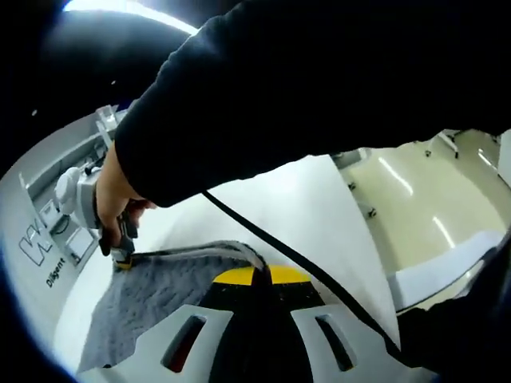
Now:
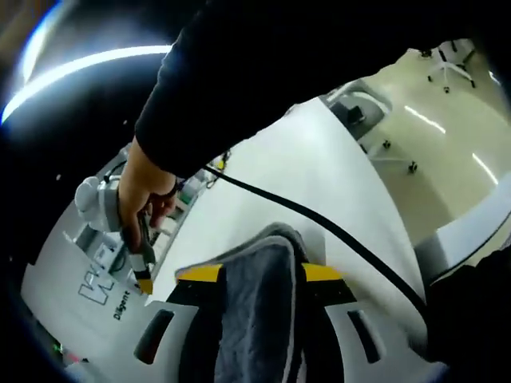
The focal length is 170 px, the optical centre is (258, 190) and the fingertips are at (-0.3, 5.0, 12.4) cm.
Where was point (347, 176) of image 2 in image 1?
[322, 204]
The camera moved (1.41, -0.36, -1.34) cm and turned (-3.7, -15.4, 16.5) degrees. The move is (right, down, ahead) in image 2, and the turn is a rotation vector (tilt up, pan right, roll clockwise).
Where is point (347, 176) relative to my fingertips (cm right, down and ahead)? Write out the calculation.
Same point in image 1: (322, 204)
Lens distortion: too large to triangulate
Depth by eye ≈ 15.6 cm
Right of the camera ≈ 9.1 cm
Down from the camera ≈ -1.4 cm
From the fingertips = (right, down, depth) - fingertips = (9.1, -1.4, 15.6) - (-0.3, 5.0, 12.4) = (9.4, -6.4, 3.2) cm
If I closed now, would that point be between the fingertips? no
